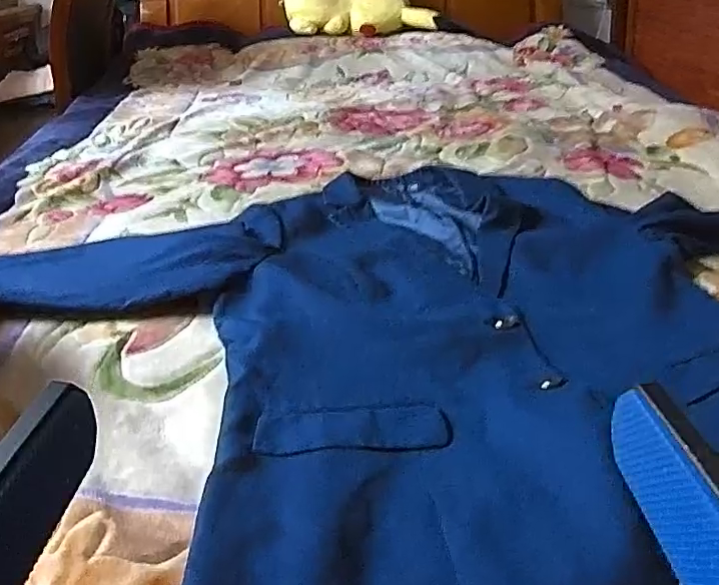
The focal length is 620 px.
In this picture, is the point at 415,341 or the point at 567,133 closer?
the point at 415,341

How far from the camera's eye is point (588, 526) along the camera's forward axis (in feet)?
0.989

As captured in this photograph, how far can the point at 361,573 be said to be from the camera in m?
0.293

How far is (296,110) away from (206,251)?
733 mm

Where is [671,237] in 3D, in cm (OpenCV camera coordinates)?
(34.9, -5.3, 62.7)

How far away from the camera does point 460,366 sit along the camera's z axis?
0.476 meters

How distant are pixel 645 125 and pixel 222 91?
3.149ft

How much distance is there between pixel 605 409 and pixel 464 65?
54.02 inches

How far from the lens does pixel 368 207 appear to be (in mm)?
752

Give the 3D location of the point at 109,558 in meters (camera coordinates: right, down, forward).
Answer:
(-0.131, 0.146, 0.290)

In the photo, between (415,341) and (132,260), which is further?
(132,260)

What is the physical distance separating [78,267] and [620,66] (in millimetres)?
1499

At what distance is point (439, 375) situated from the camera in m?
0.466

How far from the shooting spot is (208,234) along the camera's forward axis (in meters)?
0.624

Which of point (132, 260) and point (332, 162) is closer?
point (132, 260)

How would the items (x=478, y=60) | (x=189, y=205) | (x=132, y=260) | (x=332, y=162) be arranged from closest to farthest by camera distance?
(x=132, y=260) → (x=189, y=205) → (x=332, y=162) → (x=478, y=60)

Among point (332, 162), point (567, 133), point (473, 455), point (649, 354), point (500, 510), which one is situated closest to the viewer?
point (500, 510)

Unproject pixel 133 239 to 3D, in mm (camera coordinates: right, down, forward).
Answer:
(-247, -54, 642)

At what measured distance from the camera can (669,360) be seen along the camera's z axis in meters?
0.464

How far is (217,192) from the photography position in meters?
0.830

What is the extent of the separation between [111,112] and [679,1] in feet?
4.720

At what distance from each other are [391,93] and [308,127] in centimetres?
36.3

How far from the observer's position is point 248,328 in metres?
0.505
